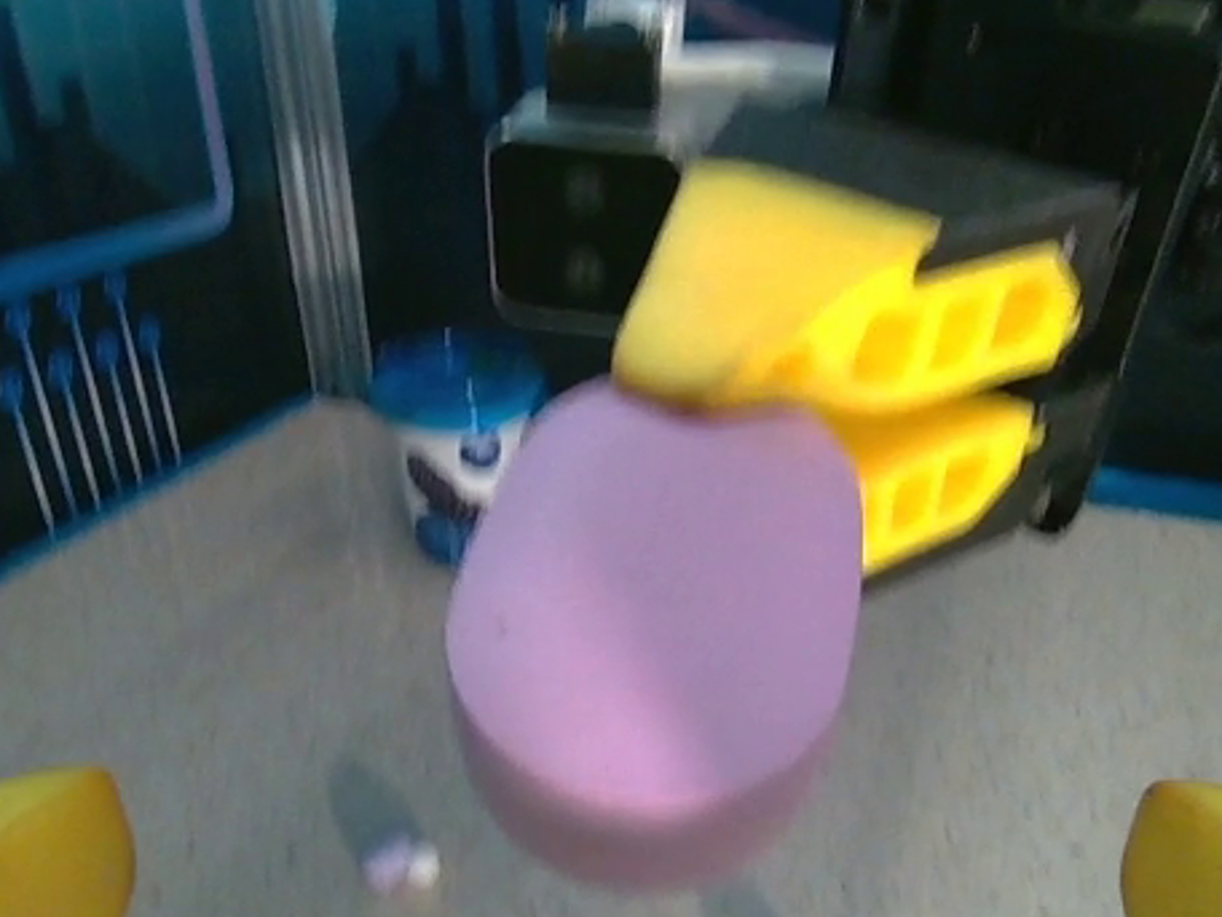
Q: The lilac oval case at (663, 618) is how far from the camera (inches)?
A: That's 4 in.
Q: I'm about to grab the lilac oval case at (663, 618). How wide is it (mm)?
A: Maybe 38 mm.
